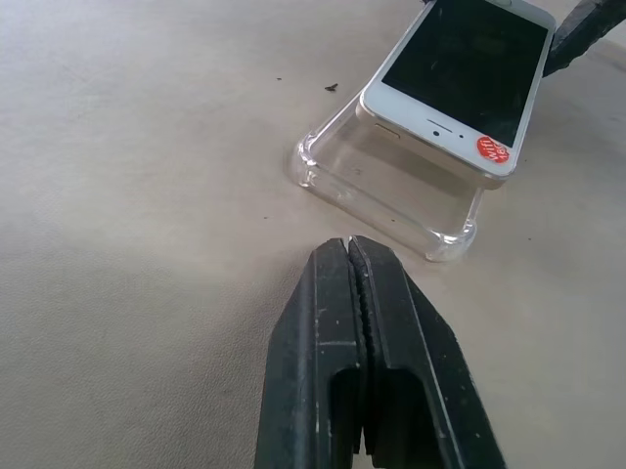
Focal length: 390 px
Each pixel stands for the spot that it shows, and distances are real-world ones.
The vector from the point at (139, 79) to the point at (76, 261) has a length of 7.2 cm.
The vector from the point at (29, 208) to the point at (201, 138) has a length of 5.0 cm.
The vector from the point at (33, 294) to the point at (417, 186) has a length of 11.2 cm.
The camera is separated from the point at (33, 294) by 8.5 cm.
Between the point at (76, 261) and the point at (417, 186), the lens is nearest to the point at (76, 261).
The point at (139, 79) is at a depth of 13.2 cm.
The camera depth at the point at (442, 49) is 14.9 cm.
